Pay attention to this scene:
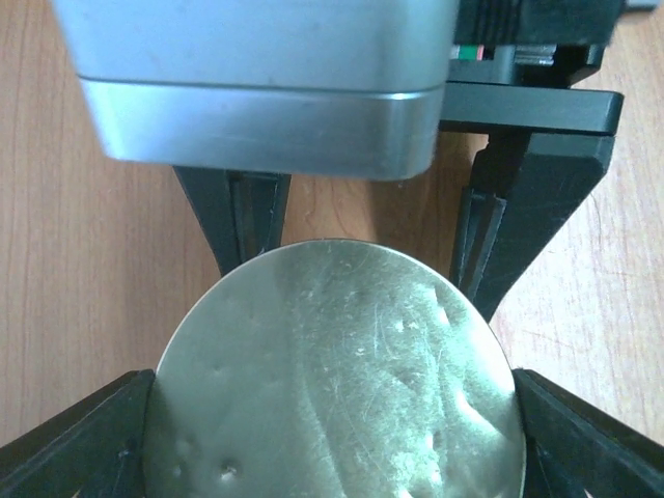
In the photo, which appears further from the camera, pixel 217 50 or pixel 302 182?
pixel 302 182

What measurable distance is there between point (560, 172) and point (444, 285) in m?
0.04

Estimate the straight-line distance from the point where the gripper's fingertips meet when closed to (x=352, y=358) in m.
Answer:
0.01

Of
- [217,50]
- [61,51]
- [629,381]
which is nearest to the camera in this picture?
[217,50]

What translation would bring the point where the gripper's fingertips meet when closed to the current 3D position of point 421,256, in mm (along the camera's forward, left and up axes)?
(65, -36, 32)

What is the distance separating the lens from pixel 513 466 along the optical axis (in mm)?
81

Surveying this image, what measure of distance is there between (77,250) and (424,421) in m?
0.16

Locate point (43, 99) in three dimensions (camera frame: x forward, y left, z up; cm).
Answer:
(18.4, 13.0, 7.0)

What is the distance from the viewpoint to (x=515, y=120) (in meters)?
0.09

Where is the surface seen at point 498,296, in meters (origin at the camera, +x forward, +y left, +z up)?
(0.117, -0.049, -0.013)

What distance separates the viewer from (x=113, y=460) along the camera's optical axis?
0.08 meters

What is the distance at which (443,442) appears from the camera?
8.3cm

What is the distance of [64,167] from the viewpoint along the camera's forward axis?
0.18 m

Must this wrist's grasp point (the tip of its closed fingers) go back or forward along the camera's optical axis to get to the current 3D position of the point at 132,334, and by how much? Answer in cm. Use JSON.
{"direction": "forward", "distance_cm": 7.3}

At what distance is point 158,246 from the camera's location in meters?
0.17

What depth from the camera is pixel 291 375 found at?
3.48 inches

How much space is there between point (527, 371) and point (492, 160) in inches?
2.44

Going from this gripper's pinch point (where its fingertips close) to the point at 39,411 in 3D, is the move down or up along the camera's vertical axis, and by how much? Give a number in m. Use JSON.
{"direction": "down", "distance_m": 0.033}

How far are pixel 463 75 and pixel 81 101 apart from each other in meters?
0.17

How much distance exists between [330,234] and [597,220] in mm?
104

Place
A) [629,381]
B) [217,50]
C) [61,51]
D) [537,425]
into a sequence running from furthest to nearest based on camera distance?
[61,51], [629,381], [537,425], [217,50]

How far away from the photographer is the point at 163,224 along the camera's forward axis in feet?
0.56

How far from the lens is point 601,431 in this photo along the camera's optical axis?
0.06 m

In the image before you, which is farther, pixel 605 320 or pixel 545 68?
pixel 605 320

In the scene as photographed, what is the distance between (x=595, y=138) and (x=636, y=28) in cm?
11.4

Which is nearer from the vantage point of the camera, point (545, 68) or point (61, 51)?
point (545, 68)

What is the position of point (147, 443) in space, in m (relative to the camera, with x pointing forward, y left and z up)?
(0.087, 0.039, -0.041)
